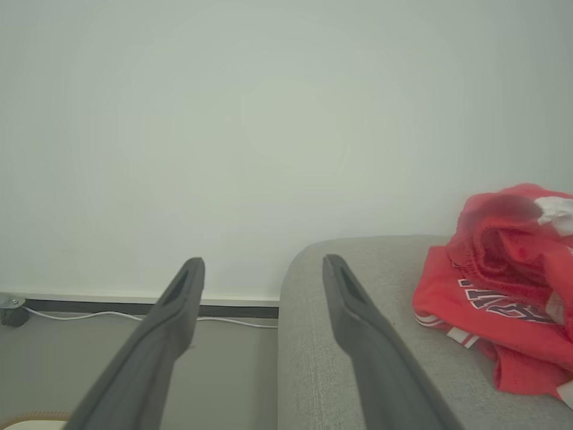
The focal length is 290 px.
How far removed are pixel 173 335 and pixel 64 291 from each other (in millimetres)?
958

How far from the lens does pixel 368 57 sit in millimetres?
552

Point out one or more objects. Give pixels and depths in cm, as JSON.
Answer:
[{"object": "clothing", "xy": [528, 293], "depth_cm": 27.5}]

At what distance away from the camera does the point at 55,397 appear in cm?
56.6

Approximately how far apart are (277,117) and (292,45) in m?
0.12

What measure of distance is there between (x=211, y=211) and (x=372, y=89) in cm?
41.4

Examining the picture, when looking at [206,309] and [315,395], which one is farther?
[206,309]

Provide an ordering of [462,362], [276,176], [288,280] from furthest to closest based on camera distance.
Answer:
1. [276,176]
2. [288,280]
3. [462,362]

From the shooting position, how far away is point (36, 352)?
26.40 inches

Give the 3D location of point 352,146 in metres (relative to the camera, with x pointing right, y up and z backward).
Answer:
(0.131, 0.138, -0.625)

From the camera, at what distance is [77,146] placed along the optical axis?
604 millimetres

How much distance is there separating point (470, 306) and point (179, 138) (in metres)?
0.57

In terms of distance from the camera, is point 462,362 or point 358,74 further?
point 358,74

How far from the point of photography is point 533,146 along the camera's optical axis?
24.61 inches

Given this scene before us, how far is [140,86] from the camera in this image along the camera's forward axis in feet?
1.84

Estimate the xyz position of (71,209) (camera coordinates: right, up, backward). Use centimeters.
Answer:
(-52.5, 1.6, -66.9)

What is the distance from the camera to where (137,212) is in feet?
2.23

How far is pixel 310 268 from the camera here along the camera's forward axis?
47.9 centimetres
